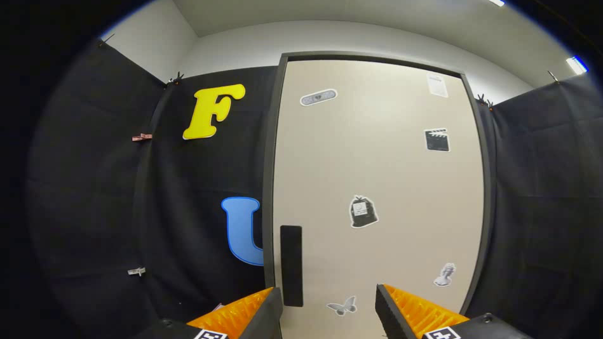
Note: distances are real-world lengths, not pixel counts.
What distance is there between the spot at pixel [218, 234] and the spot at pixel [251, 199]? -> 20.8 cm
How far does the spot at pixel [251, 199] lie from the point of view of this shot? -> 76.3 cm
What distance separates the spot at pixel [478, 191] from the camera? -> 23.9 cm
Give me the depth of the spot at pixel [396, 56]. -> 29.4 cm
What distance separates the spot at pixel [312, 216] from the camera? -> 28.0 cm
which is nearer, the spot at pixel [218, 234] or the spot at pixel [483, 158] -> the spot at pixel [483, 158]
Checking: how far is the spot at pixel [478, 191] from the spot at pixel [483, 158]? -> 6.6 cm
